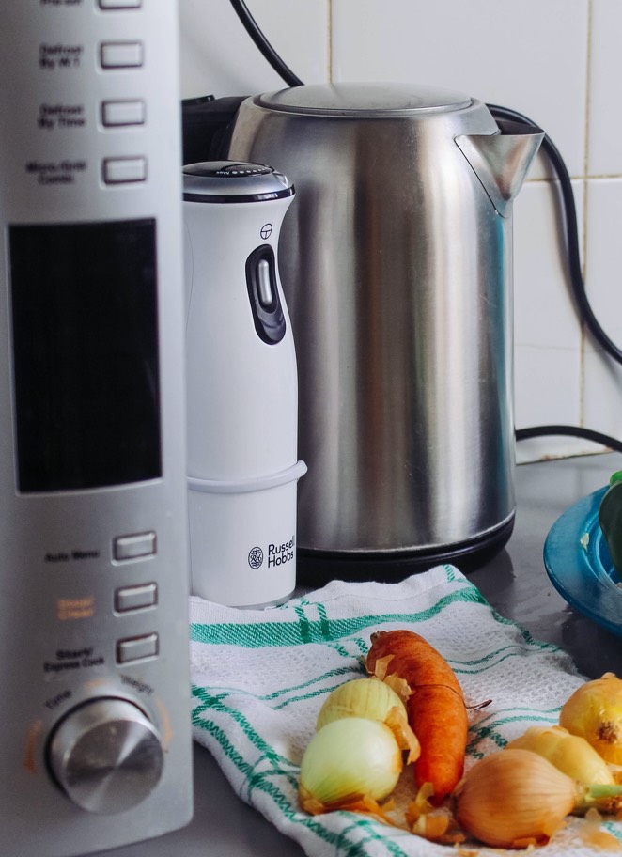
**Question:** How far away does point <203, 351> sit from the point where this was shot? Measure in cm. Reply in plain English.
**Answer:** In camera coordinates, point <203, 351> has a depth of 81.6 cm.

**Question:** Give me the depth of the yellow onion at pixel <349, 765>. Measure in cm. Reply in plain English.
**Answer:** The camera sees the yellow onion at pixel <349, 765> at a depth of 67.6 cm.

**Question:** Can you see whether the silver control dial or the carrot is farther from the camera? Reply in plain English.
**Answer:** Checking the silver control dial against the carrot, the farther from the camera turns out to be the carrot.

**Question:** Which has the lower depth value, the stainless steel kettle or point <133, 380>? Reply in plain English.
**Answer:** Of the stainless steel kettle and point <133, 380>, the camera is closer to point <133, 380>.

